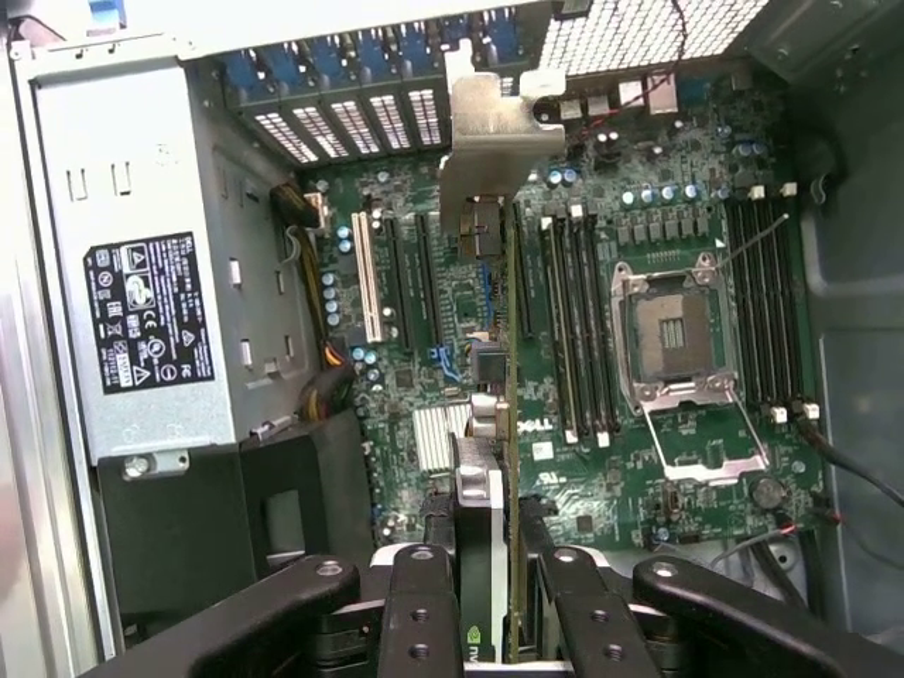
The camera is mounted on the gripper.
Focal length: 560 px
In the real world, how wide is the CPU socket at 670,314? Give it in inches. -> Approximately 3.1 inches.
Estimate the true distance between the CPU socket at 670,314 and the motherboard at 667,375. Give it in inches. -> Straight line: 1.6 inches.
